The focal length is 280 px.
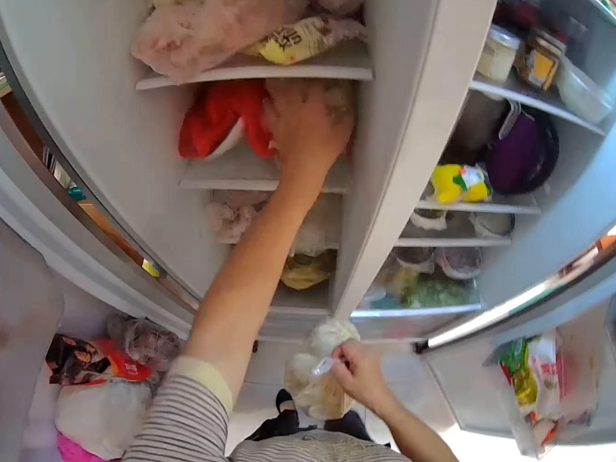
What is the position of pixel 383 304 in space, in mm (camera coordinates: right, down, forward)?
(269, 263, 962)

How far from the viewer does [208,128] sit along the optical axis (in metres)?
0.417

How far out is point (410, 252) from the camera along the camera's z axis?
2.770 ft

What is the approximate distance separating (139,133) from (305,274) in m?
0.514

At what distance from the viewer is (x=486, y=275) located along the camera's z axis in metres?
0.732

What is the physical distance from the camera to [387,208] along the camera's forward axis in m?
0.285

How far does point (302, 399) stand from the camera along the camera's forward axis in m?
0.409

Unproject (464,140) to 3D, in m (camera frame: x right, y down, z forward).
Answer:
(0.314, -0.176, 0.482)

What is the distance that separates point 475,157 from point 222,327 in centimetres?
56.9

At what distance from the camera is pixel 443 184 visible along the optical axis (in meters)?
0.481

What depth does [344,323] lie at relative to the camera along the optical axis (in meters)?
0.480

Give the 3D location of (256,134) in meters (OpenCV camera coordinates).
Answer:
(-0.075, -0.141, 0.395)

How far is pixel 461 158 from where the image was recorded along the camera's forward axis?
51.5 cm

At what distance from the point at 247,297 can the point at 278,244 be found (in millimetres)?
66

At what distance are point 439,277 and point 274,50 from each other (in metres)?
0.855

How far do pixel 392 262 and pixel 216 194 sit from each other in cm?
61.9

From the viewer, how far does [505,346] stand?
0.565 meters
